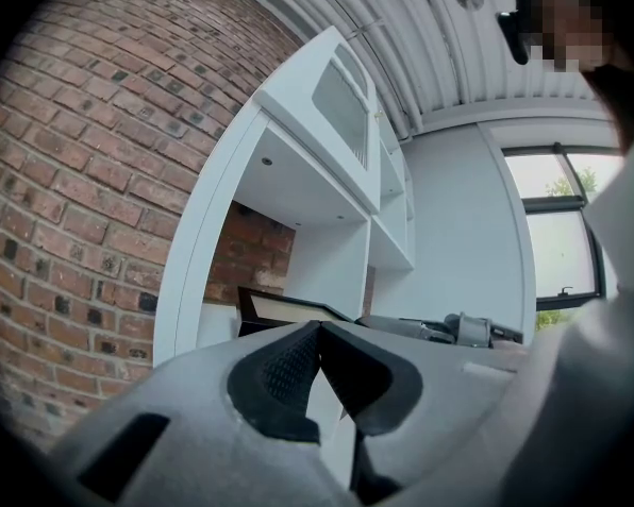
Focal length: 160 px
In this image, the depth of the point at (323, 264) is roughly 0.37 m.
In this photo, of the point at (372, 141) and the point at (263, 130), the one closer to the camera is the point at (263, 130).
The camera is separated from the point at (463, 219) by 0.86 m.
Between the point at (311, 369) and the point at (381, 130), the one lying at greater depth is the point at (381, 130).
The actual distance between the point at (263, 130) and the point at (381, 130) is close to 0.79 m.
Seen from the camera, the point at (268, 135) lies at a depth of 0.15 m.
